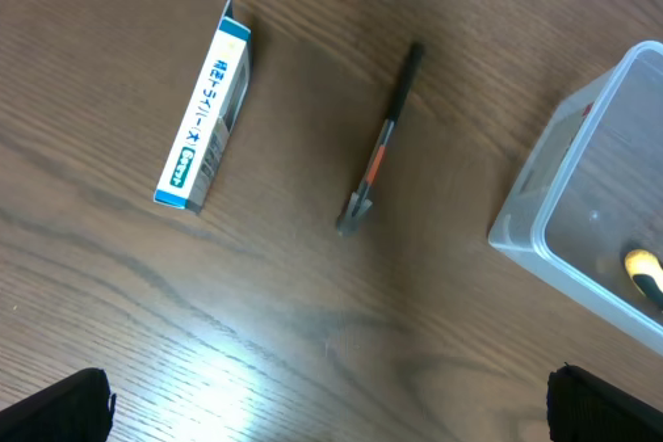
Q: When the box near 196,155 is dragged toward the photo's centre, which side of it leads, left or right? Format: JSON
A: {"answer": "right"}
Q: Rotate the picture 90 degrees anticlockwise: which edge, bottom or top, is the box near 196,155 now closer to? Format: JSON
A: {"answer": "bottom"}
